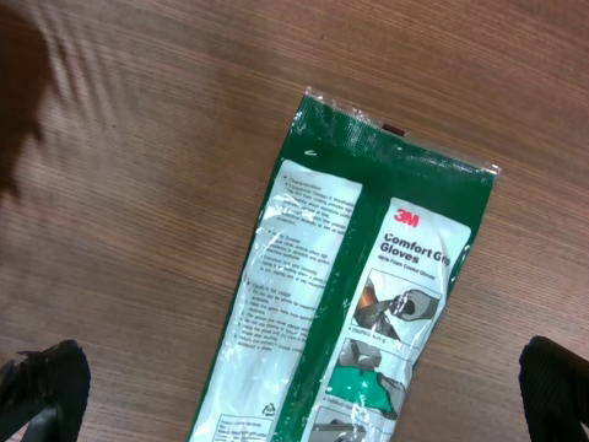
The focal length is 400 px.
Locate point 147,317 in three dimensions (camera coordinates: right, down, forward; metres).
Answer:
(-0.091, 0.060, 0.251)

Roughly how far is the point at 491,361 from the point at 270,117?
0.741ft

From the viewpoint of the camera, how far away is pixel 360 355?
0.251 meters

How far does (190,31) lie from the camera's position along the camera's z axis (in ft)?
0.822

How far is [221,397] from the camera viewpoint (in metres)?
0.238

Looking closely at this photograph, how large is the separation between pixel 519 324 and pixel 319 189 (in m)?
0.173

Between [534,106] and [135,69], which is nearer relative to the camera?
[135,69]

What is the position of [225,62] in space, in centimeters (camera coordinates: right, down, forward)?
(-4.3, -10.0, 25.3)

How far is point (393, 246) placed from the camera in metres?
0.247

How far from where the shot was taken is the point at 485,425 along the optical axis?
272mm

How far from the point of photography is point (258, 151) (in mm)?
255

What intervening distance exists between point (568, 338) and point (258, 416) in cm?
22.5

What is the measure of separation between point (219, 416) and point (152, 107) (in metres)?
0.192

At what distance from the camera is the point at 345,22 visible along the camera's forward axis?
10.17 inches

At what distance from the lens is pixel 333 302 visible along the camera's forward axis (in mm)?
248

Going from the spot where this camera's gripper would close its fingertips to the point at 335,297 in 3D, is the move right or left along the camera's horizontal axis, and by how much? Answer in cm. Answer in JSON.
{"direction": "right", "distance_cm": 2.2}

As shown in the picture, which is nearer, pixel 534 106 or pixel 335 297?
pixel 335 297

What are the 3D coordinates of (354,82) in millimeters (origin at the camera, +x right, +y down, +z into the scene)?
(39, -91, 259)

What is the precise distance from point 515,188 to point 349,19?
0.162 m

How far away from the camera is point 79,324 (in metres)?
0.248

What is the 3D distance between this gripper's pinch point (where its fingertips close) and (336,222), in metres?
0.155

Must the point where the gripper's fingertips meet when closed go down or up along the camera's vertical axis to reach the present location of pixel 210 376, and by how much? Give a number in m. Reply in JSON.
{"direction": "down", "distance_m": 0.059}

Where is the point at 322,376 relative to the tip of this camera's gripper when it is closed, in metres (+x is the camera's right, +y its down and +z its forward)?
(0.014, 0.064, 0.155)

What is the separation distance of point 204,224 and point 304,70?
11.8cm
